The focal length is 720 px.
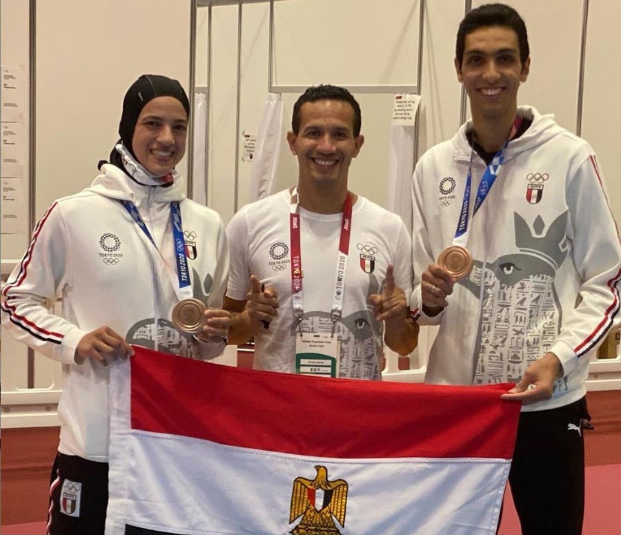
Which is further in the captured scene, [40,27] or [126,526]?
[40,27]

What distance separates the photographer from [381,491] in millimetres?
2225

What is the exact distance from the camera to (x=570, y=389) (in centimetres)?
223

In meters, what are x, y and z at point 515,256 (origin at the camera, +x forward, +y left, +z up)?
(2.23, -0.63, 0.03)

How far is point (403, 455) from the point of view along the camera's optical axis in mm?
2238

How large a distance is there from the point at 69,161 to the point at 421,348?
2.42 meters

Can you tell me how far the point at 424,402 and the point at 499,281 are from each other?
1.45 feet

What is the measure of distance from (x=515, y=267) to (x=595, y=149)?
3.34 metres

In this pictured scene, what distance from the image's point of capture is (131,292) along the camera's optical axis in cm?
212

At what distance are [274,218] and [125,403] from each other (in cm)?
75

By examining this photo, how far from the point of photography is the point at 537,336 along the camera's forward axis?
221 centimetres

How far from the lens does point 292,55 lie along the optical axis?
5578 millimetres

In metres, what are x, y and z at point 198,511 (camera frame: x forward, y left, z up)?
(2.21, 0.34, -0.75)

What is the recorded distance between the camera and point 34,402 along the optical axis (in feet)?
12.0

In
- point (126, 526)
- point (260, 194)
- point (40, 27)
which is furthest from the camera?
point (260, 194)

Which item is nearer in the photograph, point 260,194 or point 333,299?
point 333,299

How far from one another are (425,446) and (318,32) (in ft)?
13.0

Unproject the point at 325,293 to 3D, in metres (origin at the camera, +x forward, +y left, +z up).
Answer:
(2.30, -0.05, -0.08)

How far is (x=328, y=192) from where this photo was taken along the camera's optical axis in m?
2.36

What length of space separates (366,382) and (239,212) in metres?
0.72

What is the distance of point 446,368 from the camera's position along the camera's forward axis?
237 centimetres

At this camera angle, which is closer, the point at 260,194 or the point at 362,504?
the point at 362,504

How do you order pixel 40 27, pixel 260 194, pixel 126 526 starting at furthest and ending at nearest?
pixel 260 194, pixel 40 27, pixel 126 526
